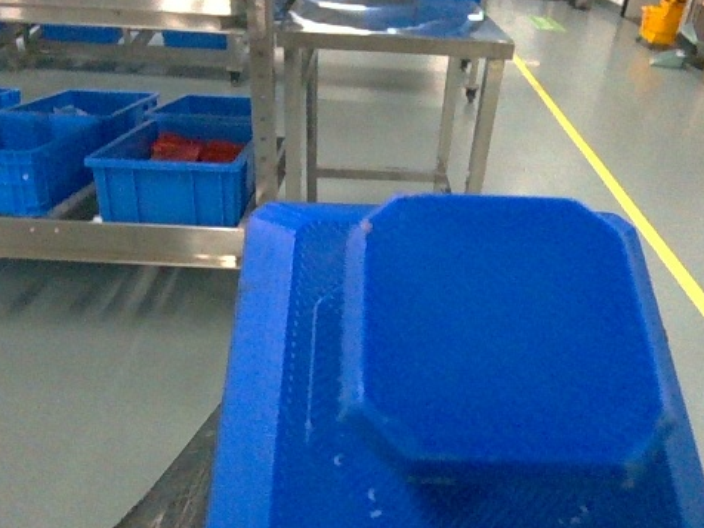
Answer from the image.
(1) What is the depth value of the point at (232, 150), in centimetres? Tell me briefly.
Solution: The range from the camera to the point at (232, 150) is 172 cm.
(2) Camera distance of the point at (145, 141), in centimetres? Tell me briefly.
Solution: In this image, the depth of the point at (145, 141) is roughly 170 cm.
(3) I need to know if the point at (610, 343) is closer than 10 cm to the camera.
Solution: yes
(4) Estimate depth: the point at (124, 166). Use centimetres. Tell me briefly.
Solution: The camera is separated from the point at (124, 166) by 137 cm.
